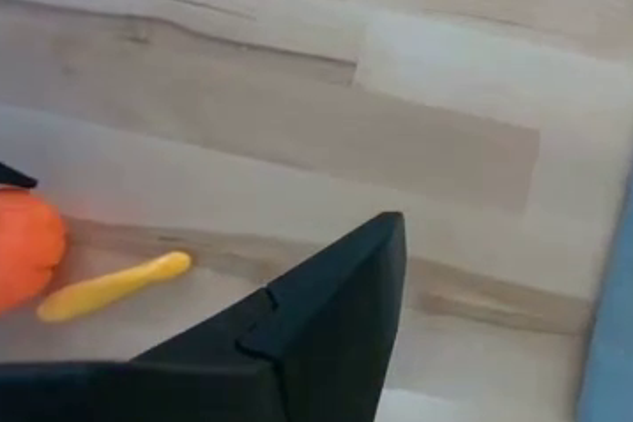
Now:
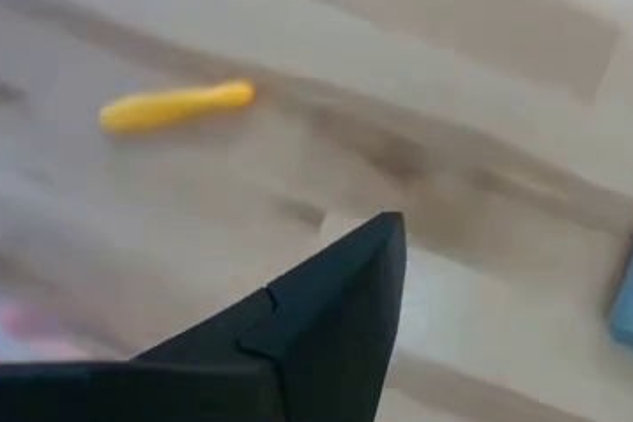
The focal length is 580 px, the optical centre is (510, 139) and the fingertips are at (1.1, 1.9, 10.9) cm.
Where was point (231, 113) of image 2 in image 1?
[170, 283]
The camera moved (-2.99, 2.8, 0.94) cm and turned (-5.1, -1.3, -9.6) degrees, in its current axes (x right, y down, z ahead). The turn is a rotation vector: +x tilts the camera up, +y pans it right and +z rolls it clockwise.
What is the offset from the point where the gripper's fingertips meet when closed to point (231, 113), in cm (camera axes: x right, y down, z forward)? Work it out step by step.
Match in image 1: (170, 283)
Lens distortion: small
Corrected for the turn = (170, 283) rotated by (5.1, 1.3, 9.6) degrees = (177, 172)
Disparity in y = 172 − 113 = 59 px
Pixels from centre = 172 − 139 = 33 px
Depth = (focal length × move down − pixels from centre × move ahead) ÷ disparity = (580 × 2.8 − 33 × 0.94) ÷ 59 = (1624 − 31.02) ÷ 59 = 1592.98 ÷ 59 = 27.0 cm
Right of the camera = (x − centre x) × depth ÷ focal length = (231 − 510) × 27.0 ÷ 580 = -13.0 cm
Down from the camera = (y − centre y) × depth ÷ focal length = (113 − 139) × 27.0 ÷ 580 = -1.2 cm
Offset = (right, down, depth) − fingertips = (-13.0, -1.2, 27.0) − (1.1, 1.9, 10.9) = (-14.1, -3.1, 16.1) cm
Between the fingers? no
